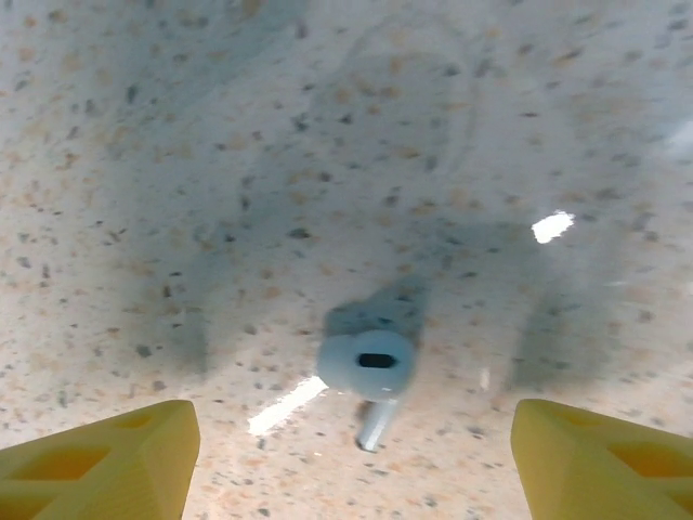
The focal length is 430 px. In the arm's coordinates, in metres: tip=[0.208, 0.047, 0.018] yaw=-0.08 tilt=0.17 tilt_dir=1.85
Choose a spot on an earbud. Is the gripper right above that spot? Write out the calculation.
Earbud: at (365, 365)
Spot straight below the gripper: (356, 393)
Offset right in the image ≈ 0.003 m
Offset up in the image ≈ 0.015 m
Image right, in the arm's axes = (cos(yaw), sin(yaw)) = (cos(-0.08), sin(-0.08)) = (0.997, -0.080)
Image up, in the arm's axes = (-sin(yaw), cos(yaw)) = (0.080, 0.997)
Move = offset right · image right + offset up · image up = 0.003 · (0.997, -0.080) + 0.015 · (0.080, 0.997) = (0.004, 0.015) m
New position = tip + move = (0.208, 0.047) + (0.004, 0.015) = (0.212, 0.062) m
Length of the move = √(0.004² + 0.015²) = 0.016 m
Lined up (within 0.02 m)? 0.016 < 0.02, so yes
